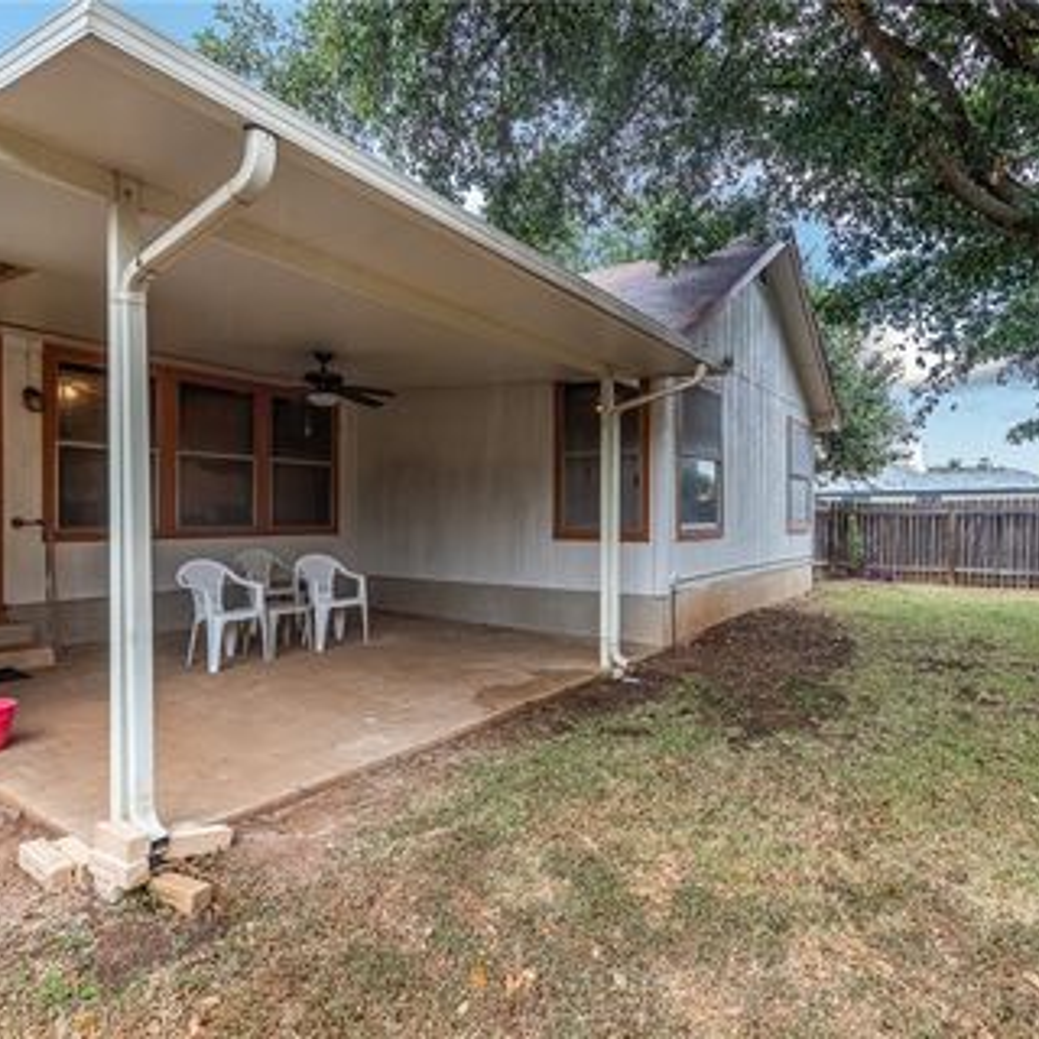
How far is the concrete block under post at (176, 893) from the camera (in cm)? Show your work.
Endpoints: (148, 884), (211, 901)
Physical size ≈ 22.6 cm
Apparent size = √((211 − 148)² + (901 − 884)²) = 65 px
Focal length ≈ 740 px
Depth = focal length × physical size ÷ apparent size = 740 × 22.6 ÷ 65 = 257.3 cm
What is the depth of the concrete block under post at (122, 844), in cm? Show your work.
Endpoints: (93, 835), (150, 847)
Physical size ≈ 20.8 cm
Apparent size = √((150 − 93)² + (847 − 835)²) = 58 px
Depth = focal length × physical size ÷ apparent size = 740 × 20.8 ÷ 58 = 265.4 cm
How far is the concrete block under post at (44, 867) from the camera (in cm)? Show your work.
Endpoints: (24, 842), (68, 885)
Physical size ≈ 22.3 cm
Apparent size = √((68 − 24)² + (885 − 842)²) = 62 px
Depth = focal length × physical size ÷ apparent size = 740 × 22.3 ÷ 62 = 266.2 cm
